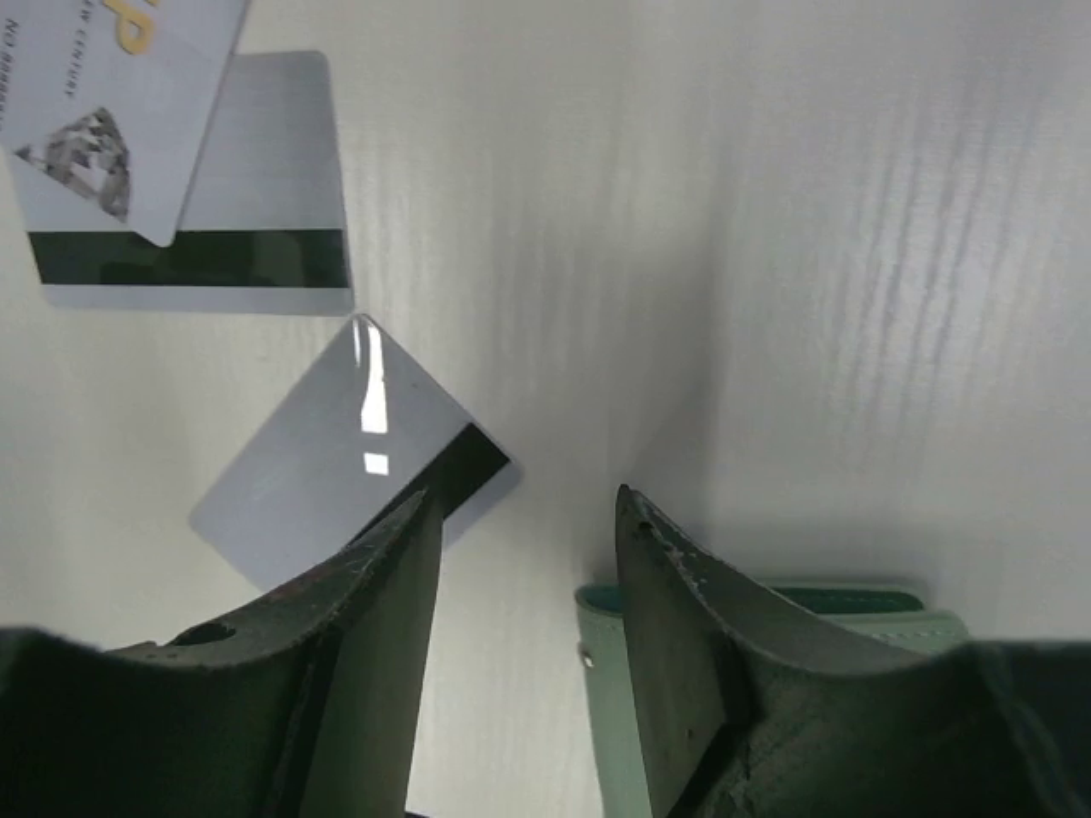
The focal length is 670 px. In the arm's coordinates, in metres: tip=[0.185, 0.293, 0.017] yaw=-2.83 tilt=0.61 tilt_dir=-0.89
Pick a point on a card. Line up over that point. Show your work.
Card: at (108, 80)
Going straight down, the gripper lands at: (535, 493)
Gap right in the image ≈ -0.095 m
Gap up in the image ≈ 0.089 m
Image right, in the arm's axes = (cos(yaw), sin(yaw)) = (cos(-2.83), sin(-2.83)) = (-0.952, -0.307)
Image up, in the arm's axes = (-sin(yaw), cos(yaw)) = (0.307, -0.952)
Move = gap right × image right + gap up × image up = -0.095 × (-0.952, -0.307) + 0.089 × (0.307, -0.952) = (0.118, -0.056) m
Target = tip + move = (0.185, 0.293) + (0.118, -0.056) = (0.303, 0.237) m
Length of the move = √(0.118² + (-0.056)²) = 0.131 m
Lined up before the move (within 0.02 m)? 0.131 ≥ 0.02, so no
